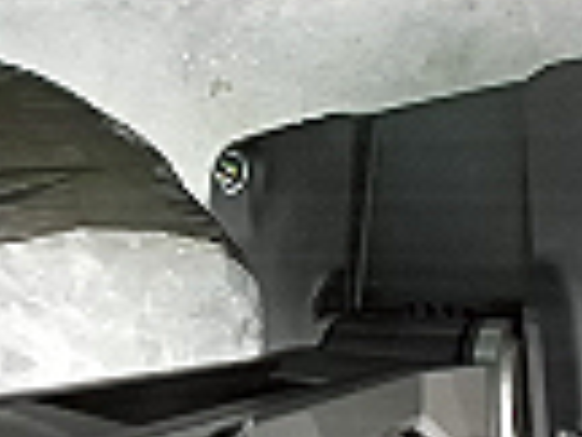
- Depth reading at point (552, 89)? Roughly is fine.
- 409 millimetres
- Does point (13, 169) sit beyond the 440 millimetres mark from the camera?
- nope
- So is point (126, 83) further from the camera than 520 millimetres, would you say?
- yep
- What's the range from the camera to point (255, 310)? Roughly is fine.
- 367 millimetres
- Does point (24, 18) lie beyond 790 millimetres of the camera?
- yep
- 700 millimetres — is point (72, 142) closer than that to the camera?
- yep
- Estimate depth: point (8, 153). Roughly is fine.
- 309 millimetres
